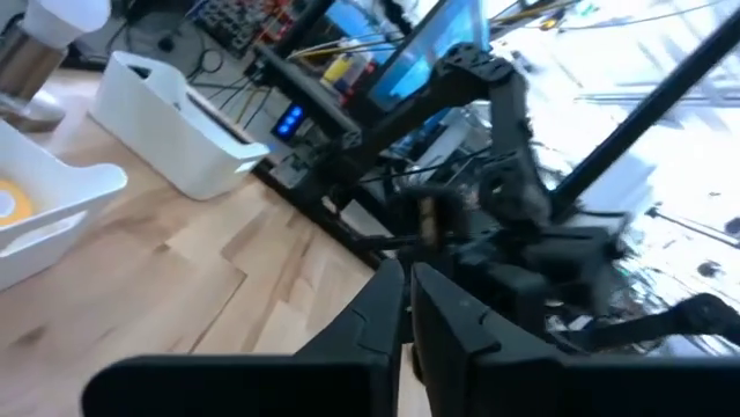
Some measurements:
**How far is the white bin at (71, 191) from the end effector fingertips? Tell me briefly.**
Around 28.6 centimetres to the white bin at (71, 191).

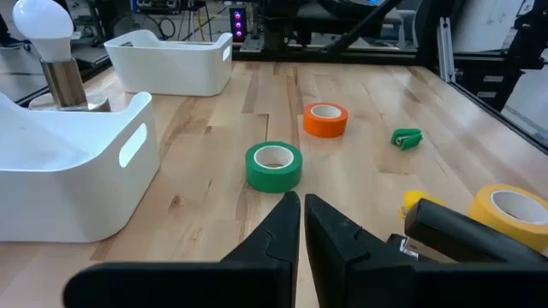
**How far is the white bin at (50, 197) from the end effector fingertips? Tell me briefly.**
Around 18.8 centimetres to the white bin at (50, 197).

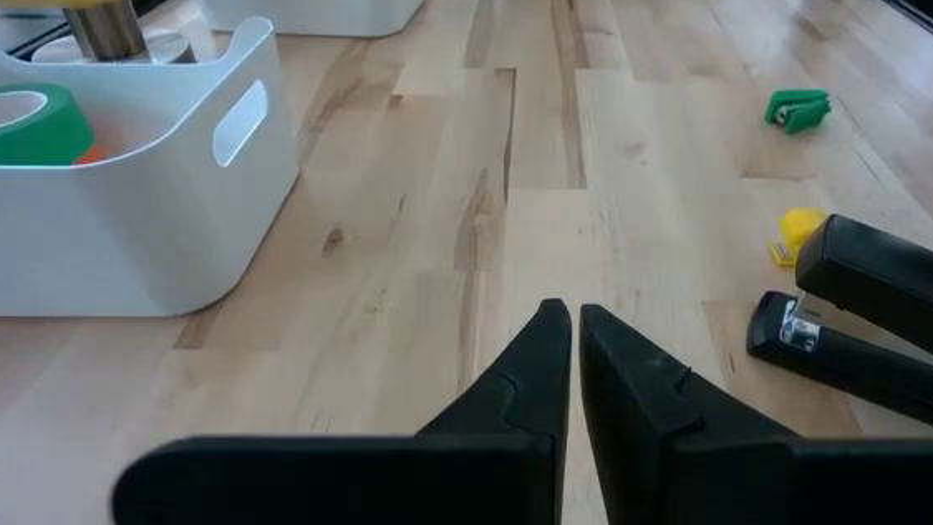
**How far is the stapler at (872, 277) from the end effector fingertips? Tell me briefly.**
Around 12.4 centimetres to the stapler at (872, 277).

